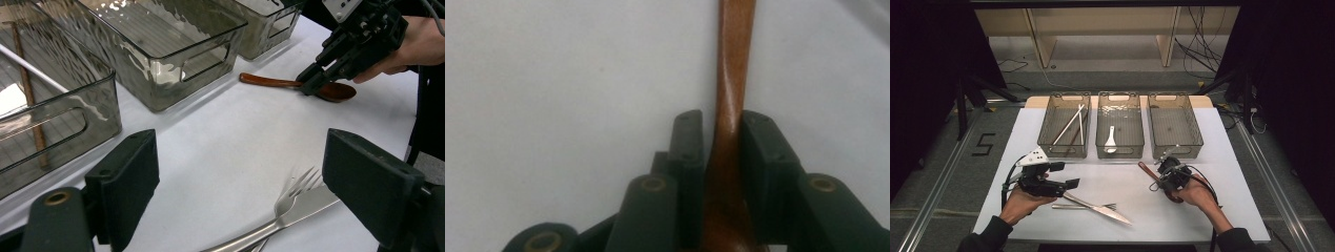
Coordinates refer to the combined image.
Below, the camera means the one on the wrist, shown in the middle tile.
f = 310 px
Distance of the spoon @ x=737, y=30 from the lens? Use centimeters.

Roughly 9.5 centimeters from the viewpoint.

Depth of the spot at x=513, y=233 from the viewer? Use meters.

Approximately 0.116 meters.

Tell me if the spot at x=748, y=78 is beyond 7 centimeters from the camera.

Yes

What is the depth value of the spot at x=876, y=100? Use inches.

Around 4.2 inches.

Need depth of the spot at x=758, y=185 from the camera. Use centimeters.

Roughly 7.3 centimeters.

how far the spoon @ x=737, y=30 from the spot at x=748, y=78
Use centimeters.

Straight line: 2.0 centimeters.

